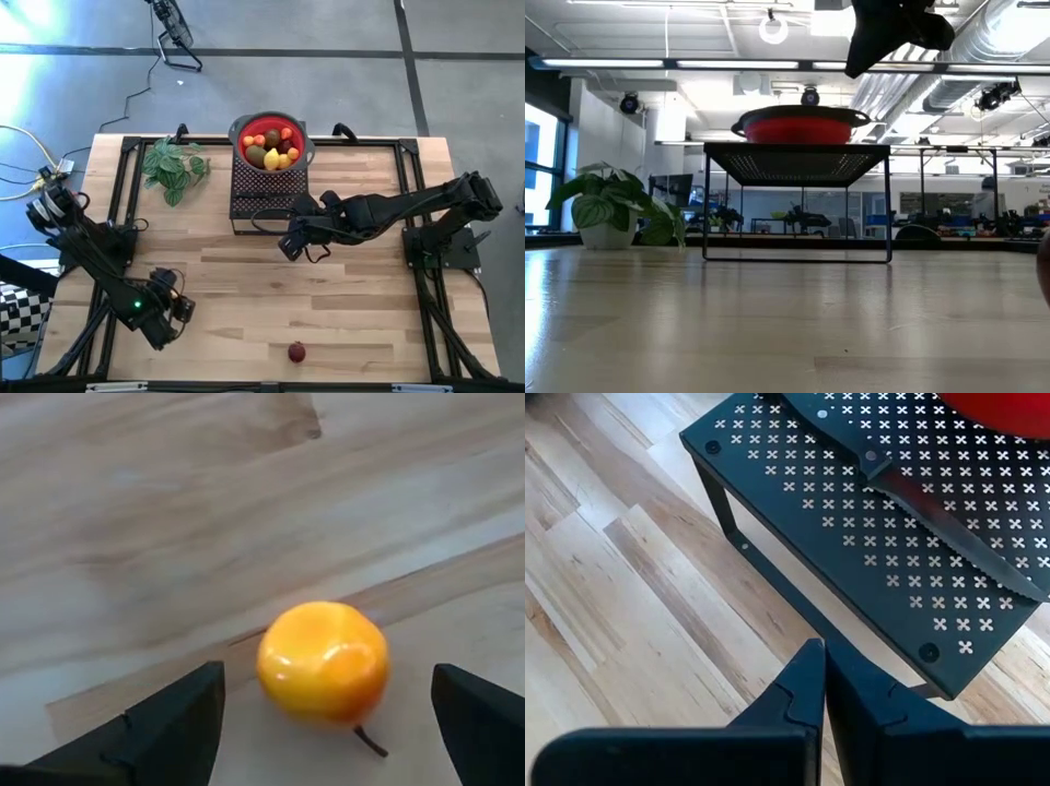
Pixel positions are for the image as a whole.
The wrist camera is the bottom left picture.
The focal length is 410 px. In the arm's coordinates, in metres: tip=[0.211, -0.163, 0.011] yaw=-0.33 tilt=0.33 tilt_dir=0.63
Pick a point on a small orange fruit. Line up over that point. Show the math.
Small orange fruit: at (325, 661)
Spot straight below the gripper: (327, 681)
Gap right in the picture ≈ -0.005 m
Gap up in the picture ≈ 0.009 m
Picture right, in the arm's axes = (cos(yaw), sin(yaw)) = (cos(-0.33), sin(-0.33)) = (0.946, -0.324)
Picture up, in the arm's axes = (-sin(yaw), cos(yaw)) = (0.324, 0.946)
Move = gap right × picture right + gap up × picture up = -0.005 × (0.946, -0.324) + 0.009 × (0.324, 0.946) = (-0.002, 0.010) m
Goal = tip + move = (0.211, -0.163) + (-0.002, 0.010) = (0.209, -0.153) m
Length of the move = √((-0.002)² + 0.010²) = 0.010 m
Lined up to begin with (within 0.02 m)? 0.010 < 0.02, so yes
